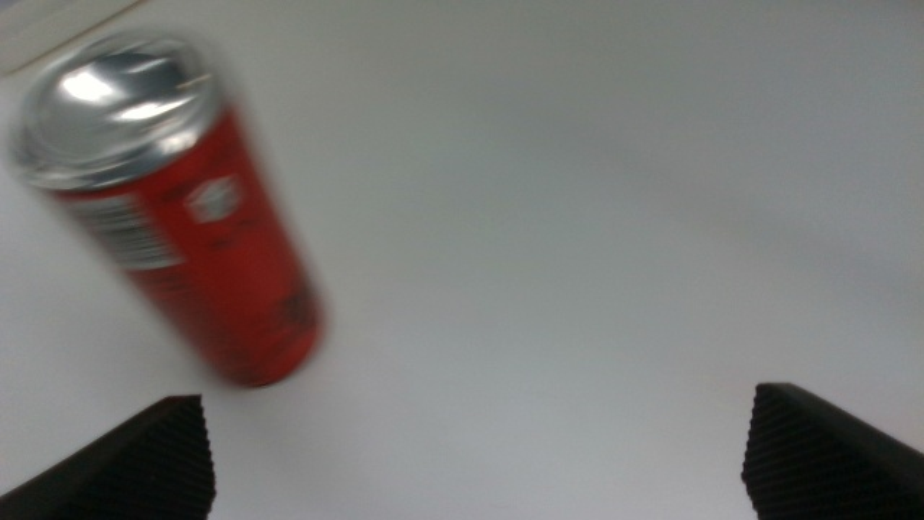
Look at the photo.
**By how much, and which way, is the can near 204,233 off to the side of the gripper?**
3.5 in to the left.

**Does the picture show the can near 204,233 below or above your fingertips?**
Above.

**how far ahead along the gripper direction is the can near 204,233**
Approx. 3.8 in.

